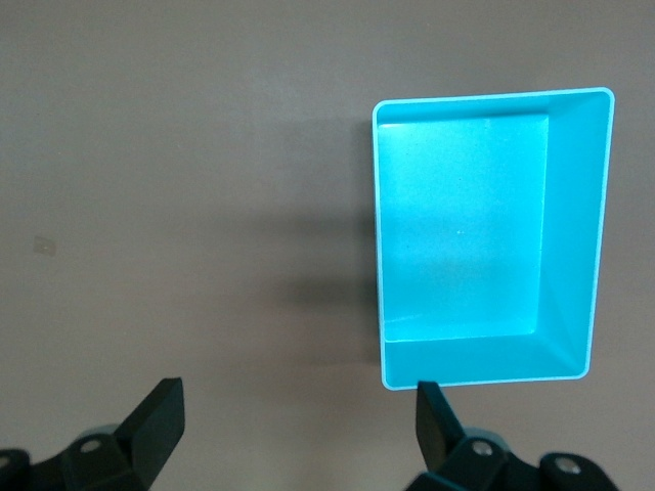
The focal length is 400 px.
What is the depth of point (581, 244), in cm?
44.5
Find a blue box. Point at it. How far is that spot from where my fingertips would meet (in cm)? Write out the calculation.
Where the fingertips would meet: at (304, 391), depth ~ 16.4 cm
Blue box: at (492, 181), depth ~ 50.7 cm
Forward = object depth - fingertip depth = 50.7 - 16.4 = 34.3 cm
Right of the fingertips ~ 22.0 cm
Down from the fingertips ~ -14.4 cm
Straight-line distance = sqrt(forward**2 + right**2 + down**2) = sqrt(34.3**2 + 22.0**2 + (-14.4)**2) = 43.2 cm
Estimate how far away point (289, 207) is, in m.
0.513
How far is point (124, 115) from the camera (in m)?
0.487
